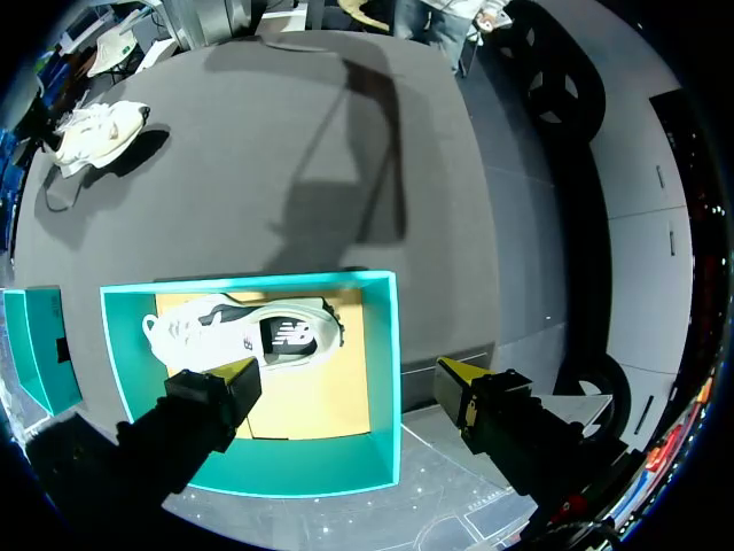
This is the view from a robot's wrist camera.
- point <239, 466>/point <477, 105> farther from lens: Point <477, 105>.
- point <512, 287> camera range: 136 centimeters.
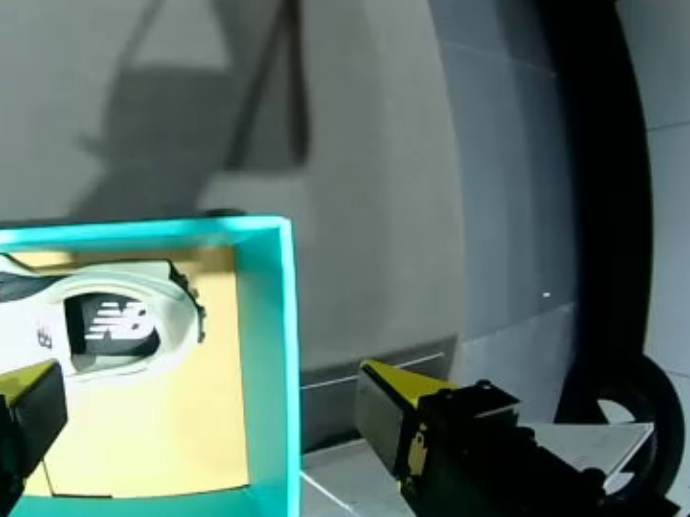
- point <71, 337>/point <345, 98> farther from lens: Point <345, 98>.
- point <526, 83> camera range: 171 centimeters.
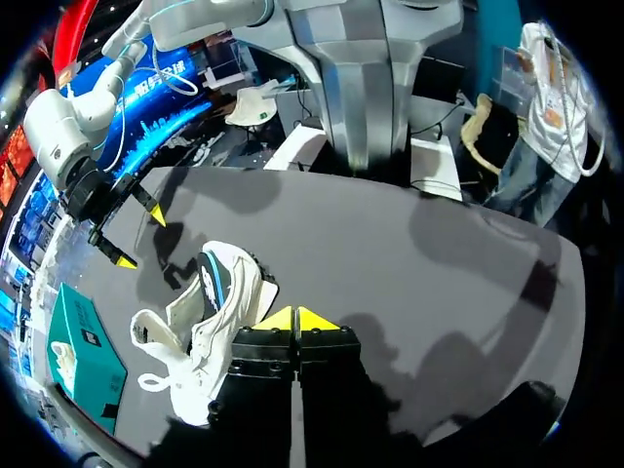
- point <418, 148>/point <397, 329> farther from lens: Point <418, 148>.
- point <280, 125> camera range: 210 centimeters.
